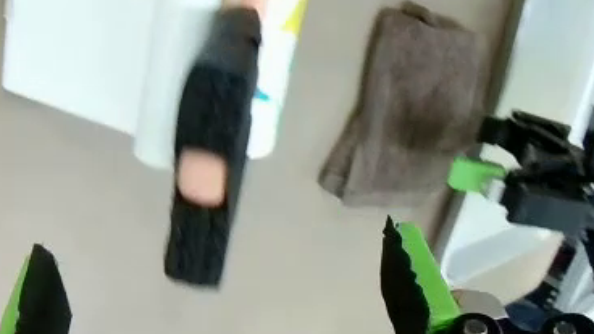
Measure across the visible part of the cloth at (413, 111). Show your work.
True size ≈ 15.9 cm
Opposite edges: (380, 205), (447, 18)
Size in the image = sqrt((447 - 380)^2 + (205 - 18)^2) = 199 px
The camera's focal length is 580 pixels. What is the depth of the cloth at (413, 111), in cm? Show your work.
Distance from the camera = focal length * true size / size in the image = 580 * 15.9 / 199 = 46.3 cm
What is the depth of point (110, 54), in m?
0.257
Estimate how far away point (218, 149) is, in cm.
17.7
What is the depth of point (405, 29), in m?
0.406
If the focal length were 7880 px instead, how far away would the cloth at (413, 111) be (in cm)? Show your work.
Distance from the camera = focal length * true size / size in the image = 7880 * 15.9 / 199 = 629.6 cm
